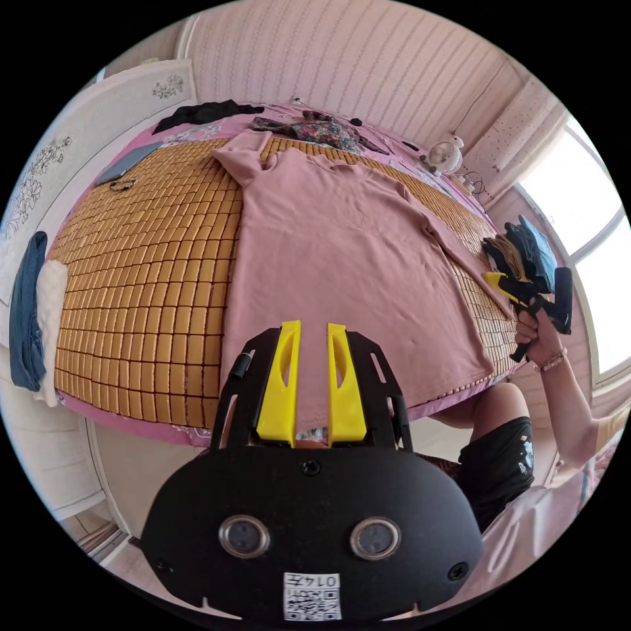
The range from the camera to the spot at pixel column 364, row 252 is 353 millimeters.
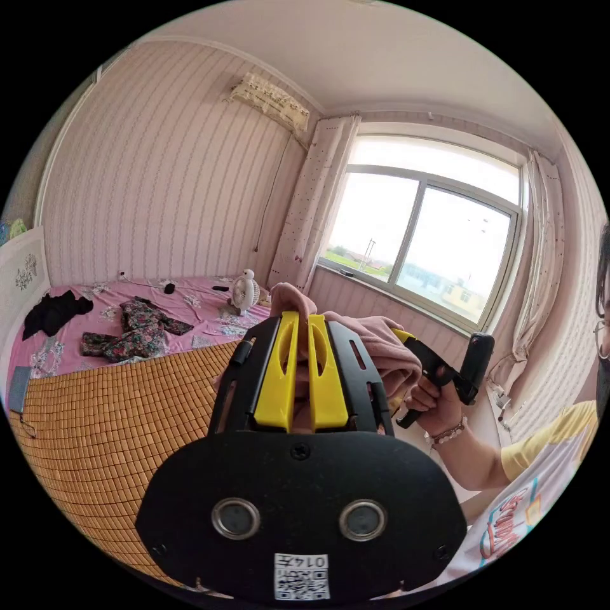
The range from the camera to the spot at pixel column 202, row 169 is 1303 millimeters.
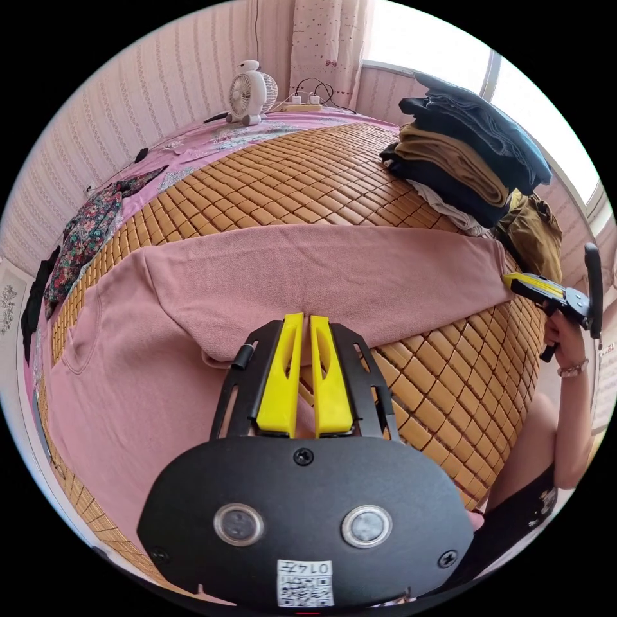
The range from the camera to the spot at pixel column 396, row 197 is 257 millimeters.
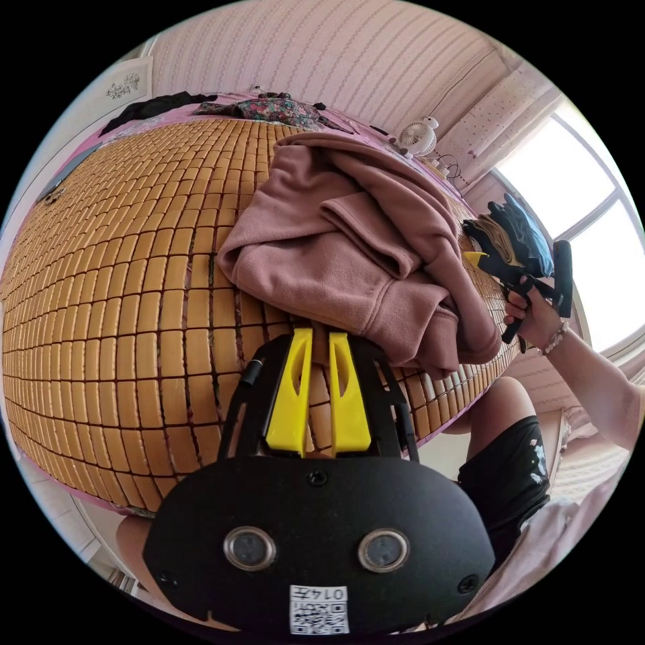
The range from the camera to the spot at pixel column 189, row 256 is 162 millimeters.
